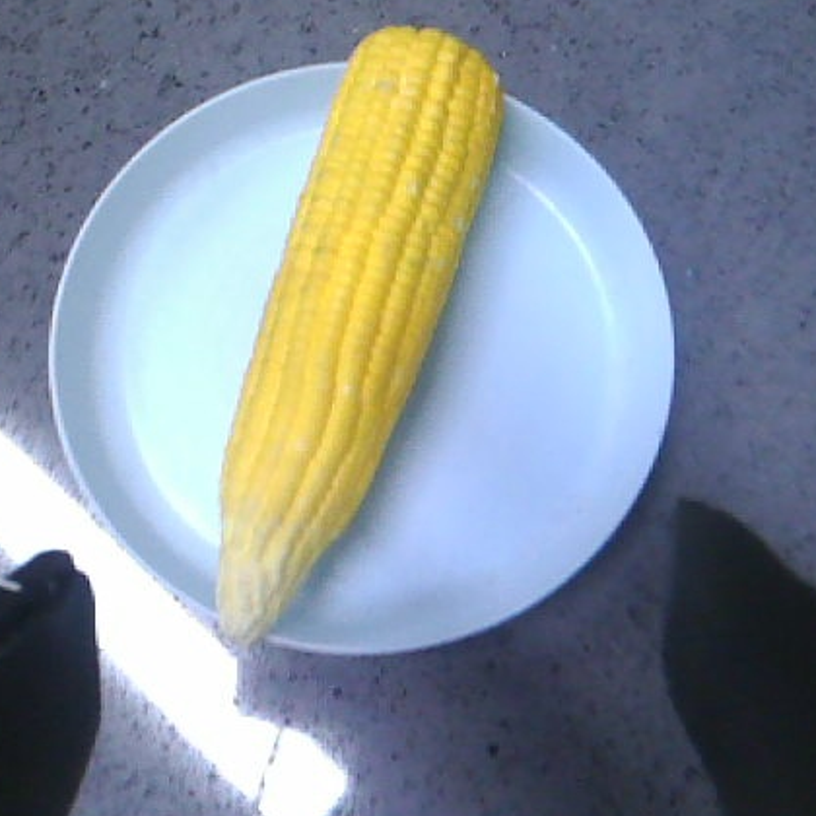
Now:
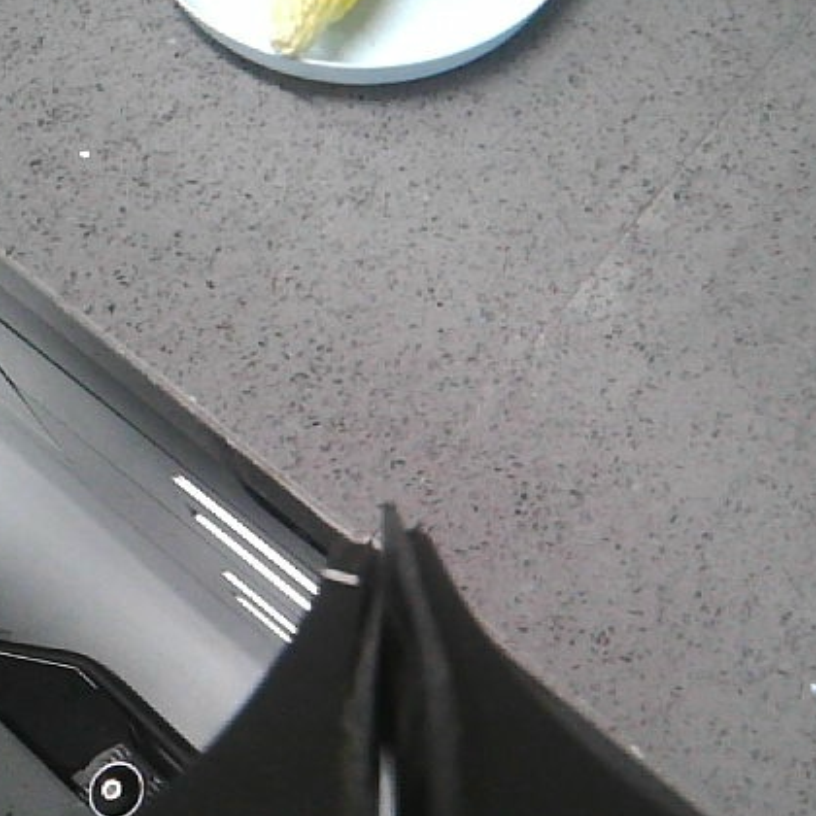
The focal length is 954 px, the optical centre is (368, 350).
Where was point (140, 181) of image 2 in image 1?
hidden
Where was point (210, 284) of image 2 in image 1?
out of view
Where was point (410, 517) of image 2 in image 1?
out of view
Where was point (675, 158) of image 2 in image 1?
hidden
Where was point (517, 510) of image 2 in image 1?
out of view
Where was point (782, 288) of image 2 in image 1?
out of view
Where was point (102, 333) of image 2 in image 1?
out of view
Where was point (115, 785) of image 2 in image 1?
out of view
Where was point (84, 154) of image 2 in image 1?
out of view
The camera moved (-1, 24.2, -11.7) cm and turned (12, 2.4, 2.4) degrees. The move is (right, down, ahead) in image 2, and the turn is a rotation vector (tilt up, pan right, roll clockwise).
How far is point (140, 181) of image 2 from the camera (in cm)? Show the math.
Match in image 1: hidden, so can't triangulate
Estimated depth ≈ 35.7 cm
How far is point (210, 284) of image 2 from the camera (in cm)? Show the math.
Match in image 1: out of view, so can't triangulate
Estimated depth ≈ 33.8 cm
